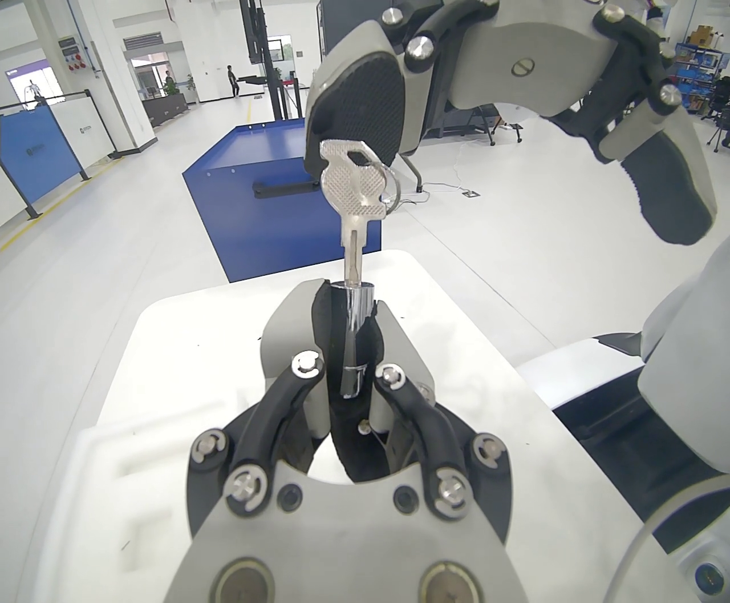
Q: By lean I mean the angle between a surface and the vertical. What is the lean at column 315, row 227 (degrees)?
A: 2
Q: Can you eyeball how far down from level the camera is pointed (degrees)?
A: 39
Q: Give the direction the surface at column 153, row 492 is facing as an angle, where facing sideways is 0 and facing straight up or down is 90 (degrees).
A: 89
